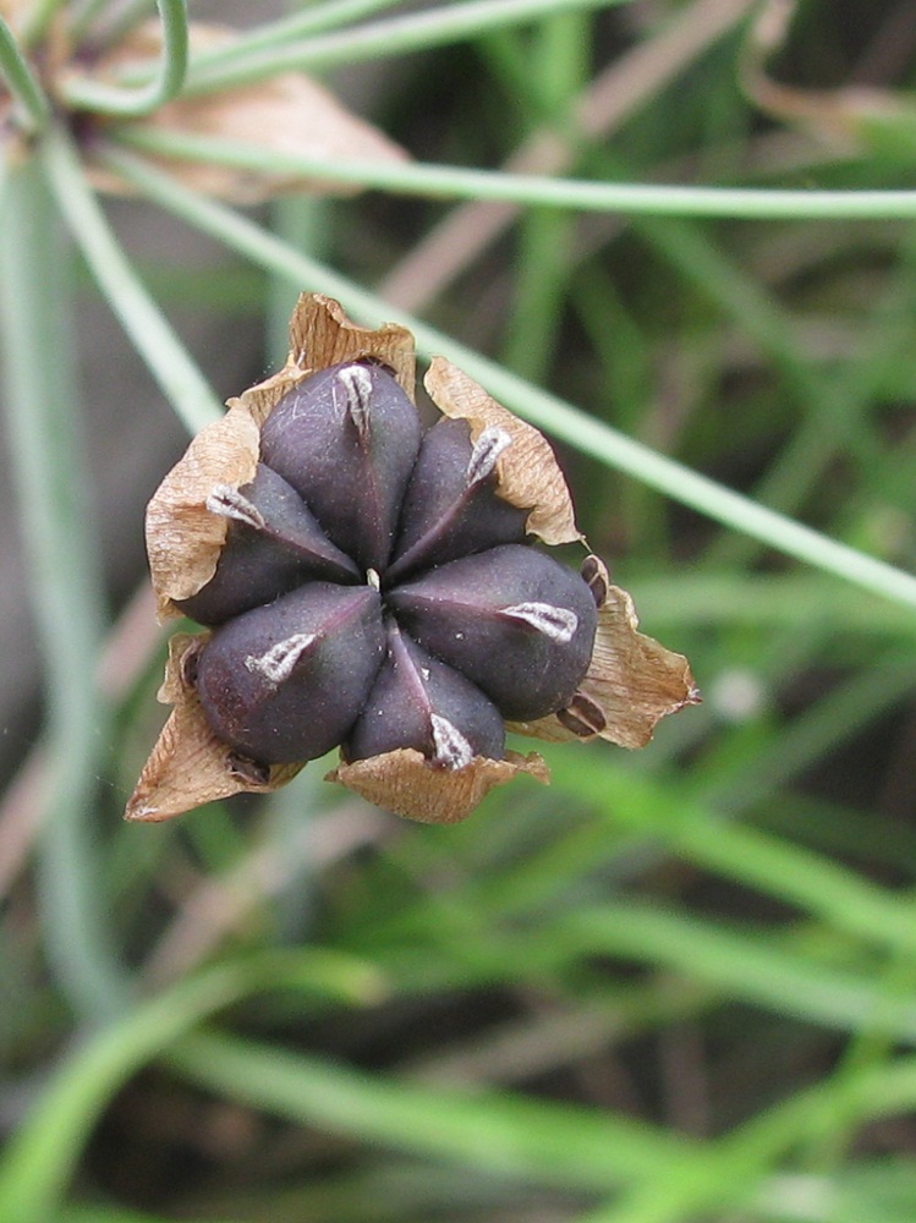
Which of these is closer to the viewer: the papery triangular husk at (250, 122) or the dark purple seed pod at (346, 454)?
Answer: The dark purple seed pod is closest.
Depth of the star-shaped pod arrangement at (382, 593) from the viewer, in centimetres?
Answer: Its depth is about 7.7 cm.
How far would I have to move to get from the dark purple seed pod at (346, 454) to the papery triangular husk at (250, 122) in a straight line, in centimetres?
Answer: That's roughly 4.5 cm.
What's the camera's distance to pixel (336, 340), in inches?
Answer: I'd estimate 3.1 in.
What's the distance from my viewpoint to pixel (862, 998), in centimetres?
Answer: 13.1 cm from the camera.
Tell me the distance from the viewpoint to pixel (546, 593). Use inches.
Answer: Close to 3.0 in.
